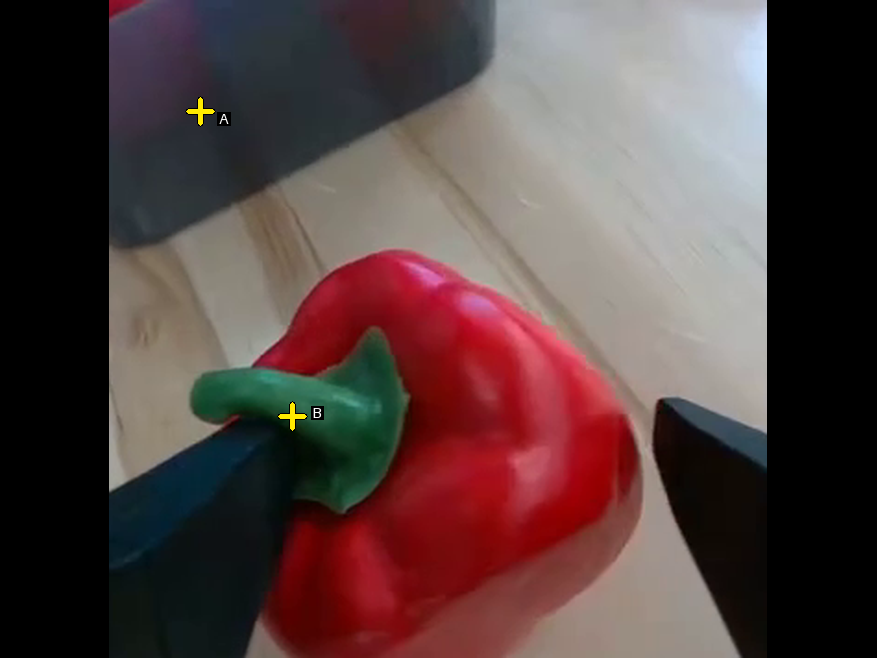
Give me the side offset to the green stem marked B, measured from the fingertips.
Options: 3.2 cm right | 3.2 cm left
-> 3.2 cm left
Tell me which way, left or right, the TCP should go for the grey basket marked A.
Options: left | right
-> left
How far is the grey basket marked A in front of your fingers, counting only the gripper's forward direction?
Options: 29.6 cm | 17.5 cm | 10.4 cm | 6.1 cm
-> 10.4 cm
